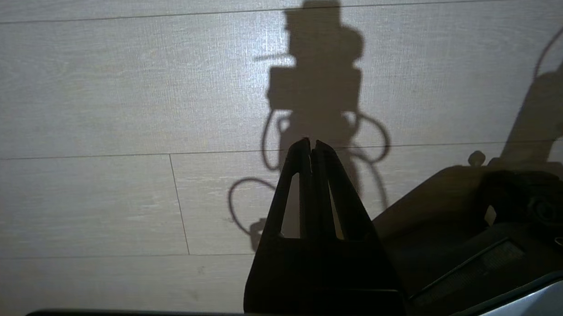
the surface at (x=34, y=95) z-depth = 44.8 cm
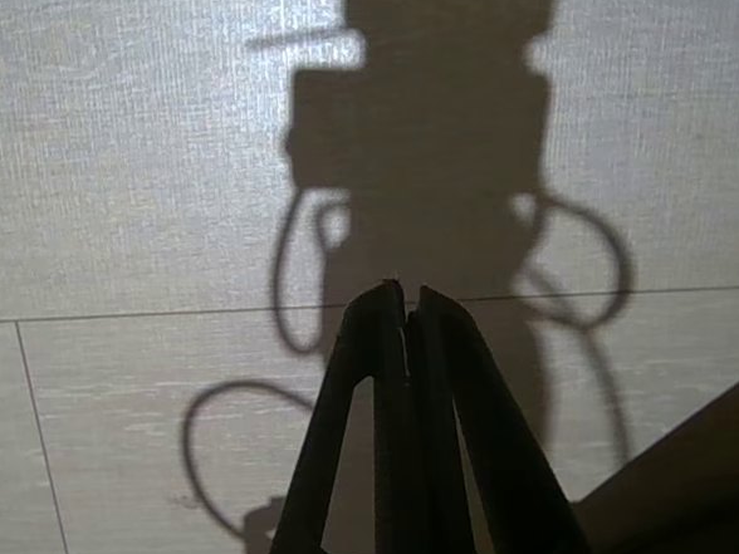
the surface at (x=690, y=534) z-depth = 48.7 cm
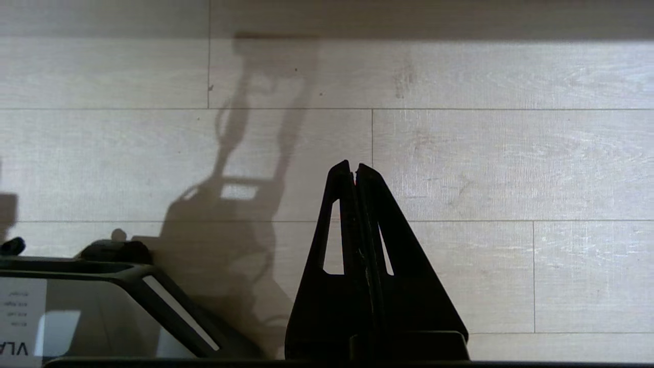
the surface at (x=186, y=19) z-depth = 58.8 cm
